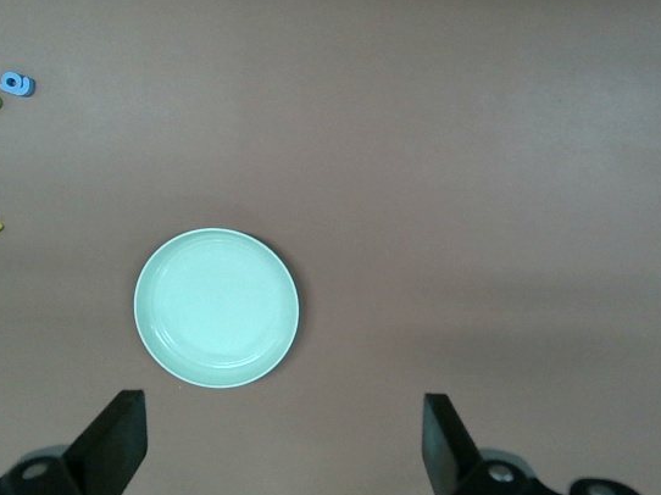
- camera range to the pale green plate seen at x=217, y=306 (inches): 23.1
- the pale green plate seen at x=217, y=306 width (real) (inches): 7.8
